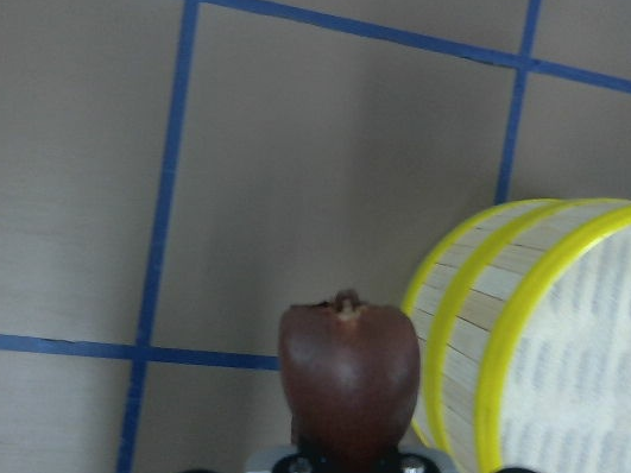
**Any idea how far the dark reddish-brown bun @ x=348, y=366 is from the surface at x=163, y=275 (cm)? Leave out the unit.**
27.0

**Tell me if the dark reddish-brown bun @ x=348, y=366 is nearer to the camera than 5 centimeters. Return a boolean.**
False

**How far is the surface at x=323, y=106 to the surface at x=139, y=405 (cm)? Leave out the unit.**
23.8

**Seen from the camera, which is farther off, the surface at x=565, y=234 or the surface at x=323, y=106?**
surface at x=323, y=106

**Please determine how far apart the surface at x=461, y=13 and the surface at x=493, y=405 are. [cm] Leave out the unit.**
27.1

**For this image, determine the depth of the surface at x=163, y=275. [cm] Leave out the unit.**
36.3

